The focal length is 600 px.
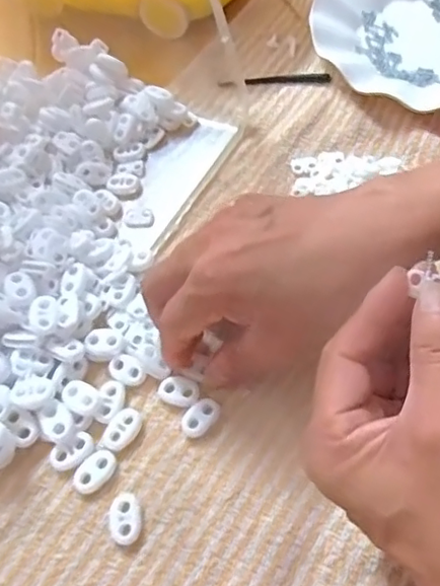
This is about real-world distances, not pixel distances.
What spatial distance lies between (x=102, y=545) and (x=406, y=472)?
17.3 cm

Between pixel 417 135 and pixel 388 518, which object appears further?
pixel 417 135

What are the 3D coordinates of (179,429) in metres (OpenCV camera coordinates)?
(-0.020, 0.072, 0.341)

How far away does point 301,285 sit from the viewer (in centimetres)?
27.8

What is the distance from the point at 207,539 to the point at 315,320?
12.4 centimetres

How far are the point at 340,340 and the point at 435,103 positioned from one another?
266 millimetres

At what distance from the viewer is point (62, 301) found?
0.36m

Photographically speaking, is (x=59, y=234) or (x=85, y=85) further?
(x=85, y=85)

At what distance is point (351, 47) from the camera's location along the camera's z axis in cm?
44.7

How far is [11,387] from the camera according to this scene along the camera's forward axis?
34.4 centimetres

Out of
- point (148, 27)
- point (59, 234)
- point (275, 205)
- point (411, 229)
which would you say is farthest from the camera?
point (148, 27)

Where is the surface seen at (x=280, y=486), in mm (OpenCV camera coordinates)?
(33, 98, 324)

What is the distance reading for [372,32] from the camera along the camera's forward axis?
45.8 centimetres

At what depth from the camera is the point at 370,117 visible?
41.9 centimetres

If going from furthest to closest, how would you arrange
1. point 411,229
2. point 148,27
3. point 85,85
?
point 148,27, point 85,85, point 411,229

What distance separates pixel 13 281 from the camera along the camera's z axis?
14.02 inches

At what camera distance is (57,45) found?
42.9 centimetres

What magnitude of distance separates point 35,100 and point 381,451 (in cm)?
32.7

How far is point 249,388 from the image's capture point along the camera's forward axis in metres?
0.34

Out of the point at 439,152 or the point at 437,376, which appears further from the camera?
the point at 439,152

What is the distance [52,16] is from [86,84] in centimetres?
14.1

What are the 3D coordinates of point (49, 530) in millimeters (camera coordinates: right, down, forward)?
(-82, 115, 328)

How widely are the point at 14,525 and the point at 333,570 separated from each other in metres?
0.16
